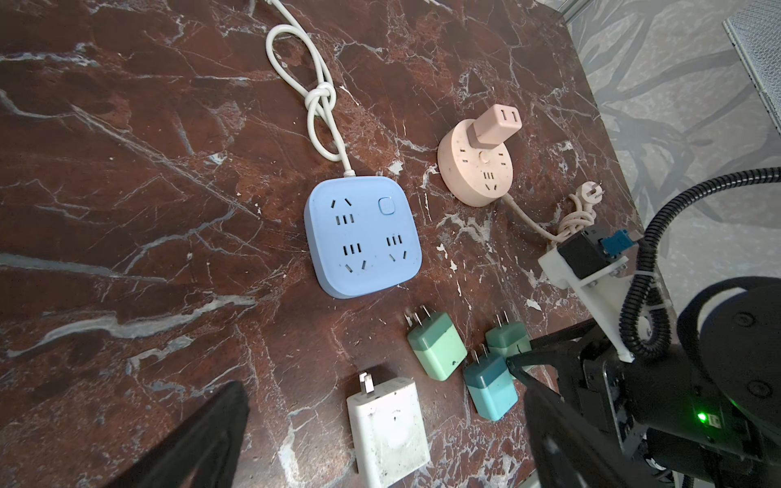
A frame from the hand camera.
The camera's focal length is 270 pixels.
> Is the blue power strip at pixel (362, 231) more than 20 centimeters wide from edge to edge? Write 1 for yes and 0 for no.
0
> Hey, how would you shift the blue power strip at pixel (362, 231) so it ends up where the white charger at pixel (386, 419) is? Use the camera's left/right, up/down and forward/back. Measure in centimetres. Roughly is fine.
right by 2 centimeters, down by 14 centimeters, back by 3 centimeters
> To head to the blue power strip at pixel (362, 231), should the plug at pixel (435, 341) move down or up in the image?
up
